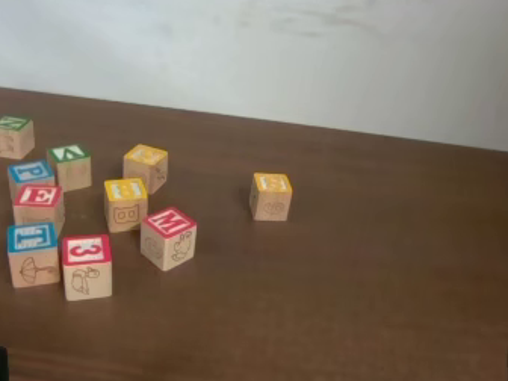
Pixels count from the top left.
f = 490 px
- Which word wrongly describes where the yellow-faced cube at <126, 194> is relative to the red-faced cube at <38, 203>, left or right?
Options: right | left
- left
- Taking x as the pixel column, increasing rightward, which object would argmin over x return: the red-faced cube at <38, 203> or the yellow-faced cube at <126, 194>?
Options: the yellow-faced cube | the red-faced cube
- the red-faced cube
